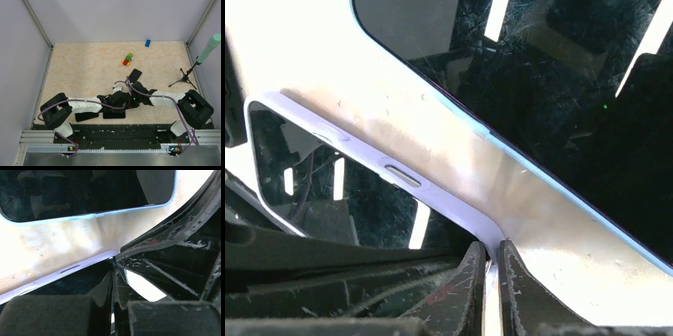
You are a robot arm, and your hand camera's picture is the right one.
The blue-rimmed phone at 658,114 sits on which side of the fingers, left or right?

It's right for the blue-rimmed phone at 658,114.

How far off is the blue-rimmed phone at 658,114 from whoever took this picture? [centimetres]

9.4 cm, roughly.

